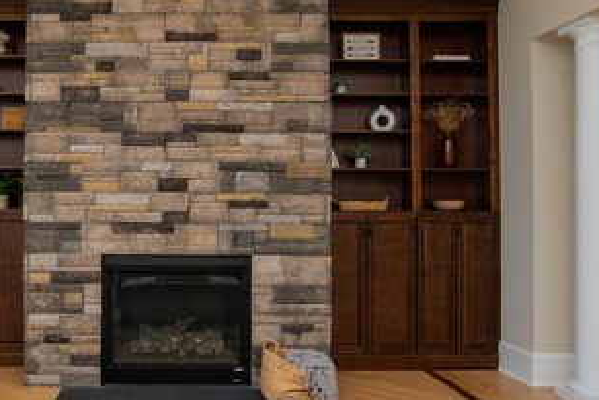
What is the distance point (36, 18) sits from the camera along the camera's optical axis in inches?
148

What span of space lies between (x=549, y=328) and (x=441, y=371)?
77cm

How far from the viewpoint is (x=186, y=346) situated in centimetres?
393

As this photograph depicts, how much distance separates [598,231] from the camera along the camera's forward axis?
4.05 metres

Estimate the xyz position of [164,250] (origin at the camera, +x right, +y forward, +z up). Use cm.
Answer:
(-90, 386, -34)

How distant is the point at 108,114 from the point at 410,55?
2.36 metres

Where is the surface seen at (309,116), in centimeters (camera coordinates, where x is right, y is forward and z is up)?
(4, 409, 56)

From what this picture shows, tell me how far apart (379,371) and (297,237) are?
1285 millimetres

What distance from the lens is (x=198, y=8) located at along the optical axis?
395cm

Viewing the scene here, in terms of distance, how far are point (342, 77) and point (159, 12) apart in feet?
5.52

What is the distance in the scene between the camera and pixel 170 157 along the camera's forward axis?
3875 millimetres

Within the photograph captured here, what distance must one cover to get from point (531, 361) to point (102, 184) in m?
3.15

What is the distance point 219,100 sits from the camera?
156 inches

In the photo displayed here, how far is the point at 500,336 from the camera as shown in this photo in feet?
15.8

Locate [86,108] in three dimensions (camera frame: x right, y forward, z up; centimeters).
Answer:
(-142, 379, 61)

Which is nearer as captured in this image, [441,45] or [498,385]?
[498,385]

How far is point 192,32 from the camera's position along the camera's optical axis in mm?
3934

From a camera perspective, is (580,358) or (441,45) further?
(441,45)

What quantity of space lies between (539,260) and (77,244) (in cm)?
314

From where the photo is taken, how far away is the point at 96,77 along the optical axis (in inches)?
150

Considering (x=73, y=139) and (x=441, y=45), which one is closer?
(x=73, y=139)
